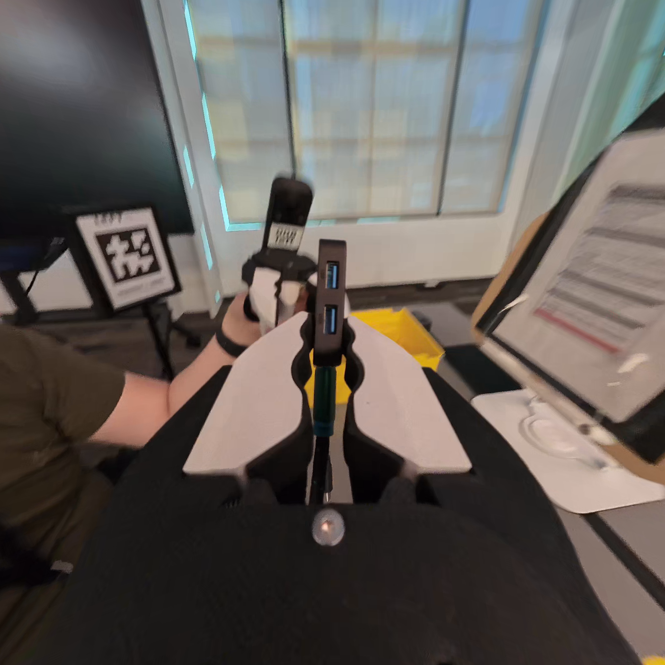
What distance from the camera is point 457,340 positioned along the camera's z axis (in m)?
0.754

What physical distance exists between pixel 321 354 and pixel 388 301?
290.1 cm

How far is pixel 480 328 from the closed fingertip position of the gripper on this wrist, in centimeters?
44.4

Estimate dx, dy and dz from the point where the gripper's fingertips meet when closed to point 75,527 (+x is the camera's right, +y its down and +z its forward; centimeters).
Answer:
(-35.4, 27.7, 24.1)

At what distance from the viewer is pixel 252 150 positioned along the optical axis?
2563 mm

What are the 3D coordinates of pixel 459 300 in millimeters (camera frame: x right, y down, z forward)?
(1326, -335, 2915)

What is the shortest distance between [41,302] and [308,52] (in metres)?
3.238

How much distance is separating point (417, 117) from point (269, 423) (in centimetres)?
339.8

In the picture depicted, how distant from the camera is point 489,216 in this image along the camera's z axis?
10.171 feet

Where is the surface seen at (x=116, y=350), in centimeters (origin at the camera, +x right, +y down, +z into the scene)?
(-165.7, 14.0, 214.1)

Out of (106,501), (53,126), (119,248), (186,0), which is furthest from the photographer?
(186,0)

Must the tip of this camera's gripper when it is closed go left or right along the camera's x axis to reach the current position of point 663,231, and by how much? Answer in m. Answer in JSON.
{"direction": "right", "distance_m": 0.348}

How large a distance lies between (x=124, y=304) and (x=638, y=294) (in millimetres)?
1167

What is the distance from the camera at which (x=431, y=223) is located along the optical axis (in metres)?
3.041

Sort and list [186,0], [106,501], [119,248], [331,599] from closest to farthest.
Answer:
[331,599] → [106,501] → [119,248] → [186,0]

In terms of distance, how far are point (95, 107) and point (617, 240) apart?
5.769ft

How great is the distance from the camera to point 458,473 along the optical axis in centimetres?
6.3

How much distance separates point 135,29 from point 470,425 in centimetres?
173.5

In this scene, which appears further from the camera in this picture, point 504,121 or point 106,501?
point 504,121

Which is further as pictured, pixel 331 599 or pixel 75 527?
pixel 75 527

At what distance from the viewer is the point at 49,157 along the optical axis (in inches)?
47.46

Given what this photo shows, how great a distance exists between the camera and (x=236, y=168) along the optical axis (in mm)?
2606

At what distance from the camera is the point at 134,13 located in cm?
104.8

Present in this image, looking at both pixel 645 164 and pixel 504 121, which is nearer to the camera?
pixel 645 164

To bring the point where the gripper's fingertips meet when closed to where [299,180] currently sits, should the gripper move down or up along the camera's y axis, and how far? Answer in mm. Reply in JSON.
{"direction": "up", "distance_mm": 151}

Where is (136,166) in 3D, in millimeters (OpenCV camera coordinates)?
(-885, -752, 1260)

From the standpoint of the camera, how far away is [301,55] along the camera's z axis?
232.3cm
